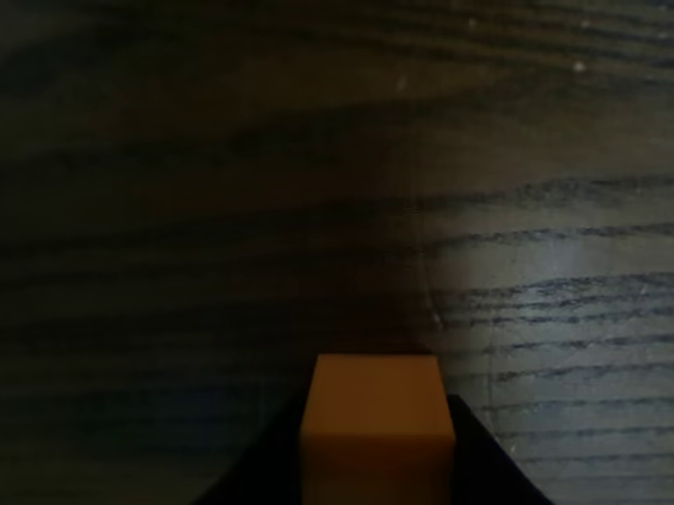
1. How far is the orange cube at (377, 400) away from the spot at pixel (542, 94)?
around 65mm
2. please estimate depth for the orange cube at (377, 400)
around 84mm
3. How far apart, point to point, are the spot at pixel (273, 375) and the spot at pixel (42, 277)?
around 51mm
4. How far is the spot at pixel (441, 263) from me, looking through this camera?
around 92mm
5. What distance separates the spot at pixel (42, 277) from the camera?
around 97mm
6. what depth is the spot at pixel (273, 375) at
around 101mm
